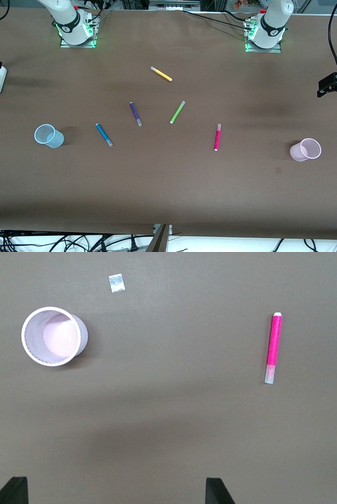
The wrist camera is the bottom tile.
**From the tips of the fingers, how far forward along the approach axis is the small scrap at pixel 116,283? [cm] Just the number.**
38.8

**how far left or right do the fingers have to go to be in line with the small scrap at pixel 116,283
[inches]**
1.1 left

